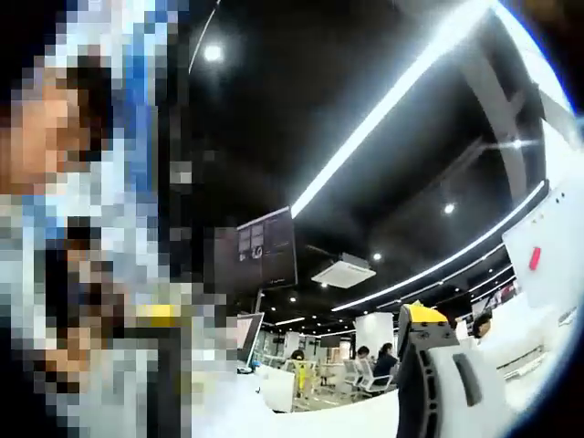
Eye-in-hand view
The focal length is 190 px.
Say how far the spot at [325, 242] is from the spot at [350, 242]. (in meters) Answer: around 0.45 meters
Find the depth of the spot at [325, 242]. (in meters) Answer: around 3.28 meters
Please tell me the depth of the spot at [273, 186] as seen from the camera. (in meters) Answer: around 2.59 meters
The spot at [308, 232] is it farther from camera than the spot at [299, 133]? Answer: yes
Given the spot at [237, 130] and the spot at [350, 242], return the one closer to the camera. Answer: the spot at [237, 130]
